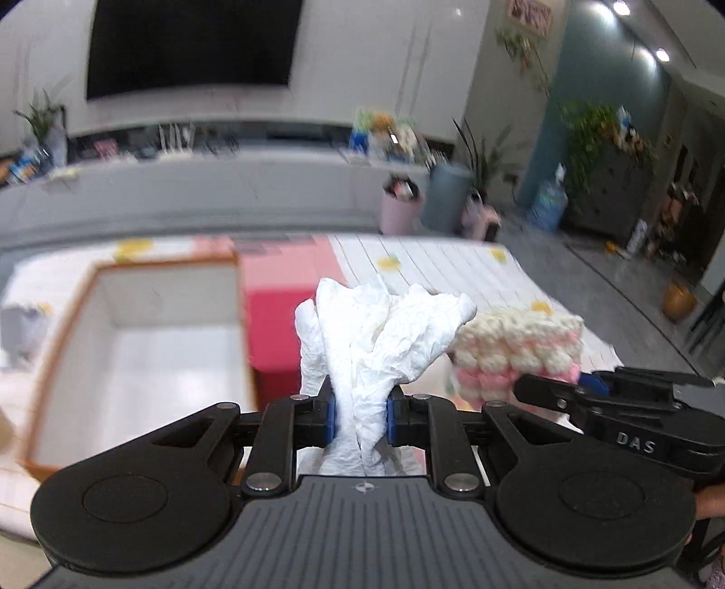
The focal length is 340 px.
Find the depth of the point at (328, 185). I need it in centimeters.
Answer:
173.7
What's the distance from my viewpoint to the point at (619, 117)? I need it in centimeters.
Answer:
201.4
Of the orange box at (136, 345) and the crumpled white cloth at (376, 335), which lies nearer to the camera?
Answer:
crumpled white cloth
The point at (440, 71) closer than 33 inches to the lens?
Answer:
No
